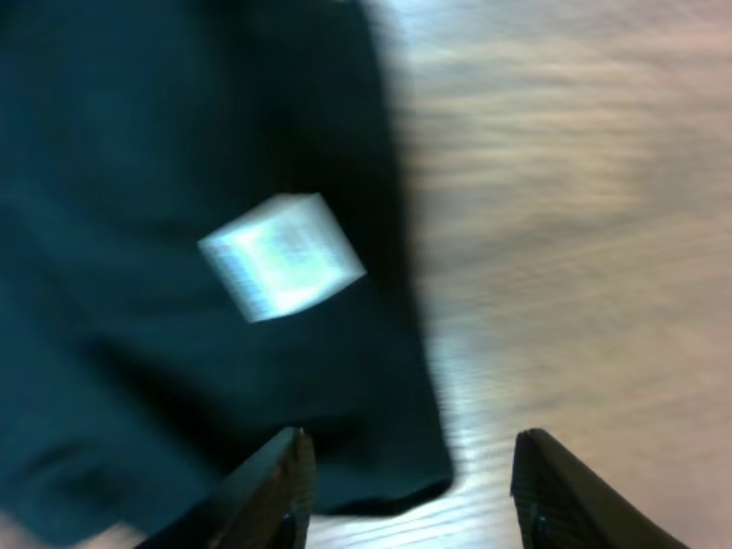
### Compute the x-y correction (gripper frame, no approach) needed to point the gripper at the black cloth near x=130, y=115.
It's 0.100 meters left and 0.050 meters up in the gripper's frame.

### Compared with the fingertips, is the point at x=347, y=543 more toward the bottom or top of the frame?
The point at x=347, y=543 is nearer the bottom of the frame than the fingertips.

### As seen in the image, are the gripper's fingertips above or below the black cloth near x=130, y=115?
In the image, the gripper's fingertips are below the black cloth near x=130, y=115.

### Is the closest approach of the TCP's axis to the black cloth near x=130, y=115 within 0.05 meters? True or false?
false

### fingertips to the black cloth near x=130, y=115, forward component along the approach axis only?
0.108 meters along the approach axis.

